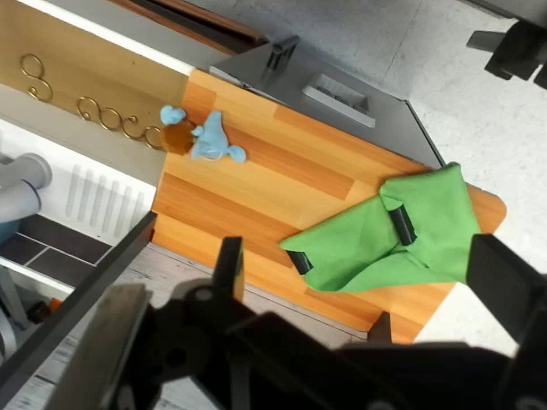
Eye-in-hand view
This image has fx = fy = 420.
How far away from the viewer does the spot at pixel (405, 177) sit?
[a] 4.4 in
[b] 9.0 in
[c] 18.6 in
[c]
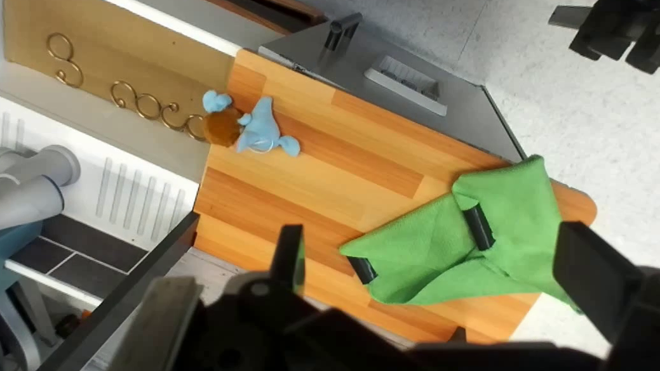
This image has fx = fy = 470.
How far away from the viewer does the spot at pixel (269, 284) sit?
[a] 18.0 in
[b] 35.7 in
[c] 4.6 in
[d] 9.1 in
[c]
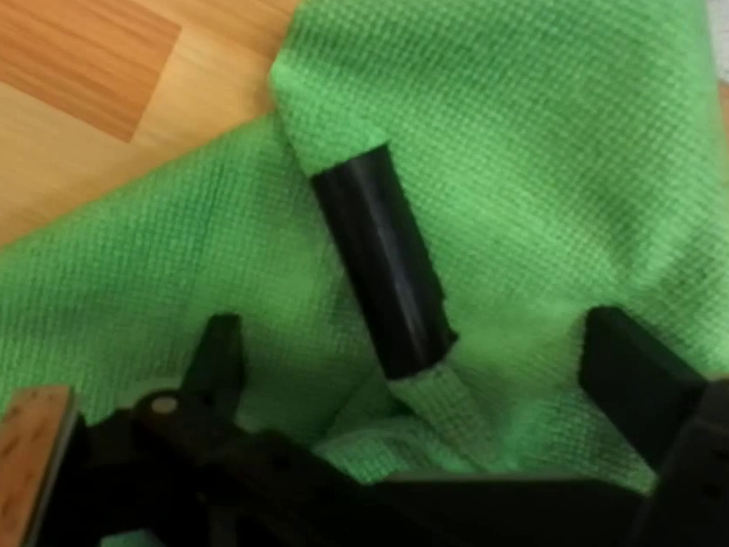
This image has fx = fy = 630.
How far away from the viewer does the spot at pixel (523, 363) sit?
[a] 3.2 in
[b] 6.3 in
[b]
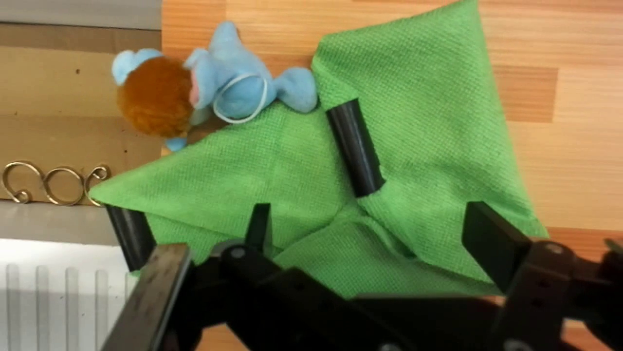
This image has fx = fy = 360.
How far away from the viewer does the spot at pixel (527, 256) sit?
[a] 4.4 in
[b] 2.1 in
[a]
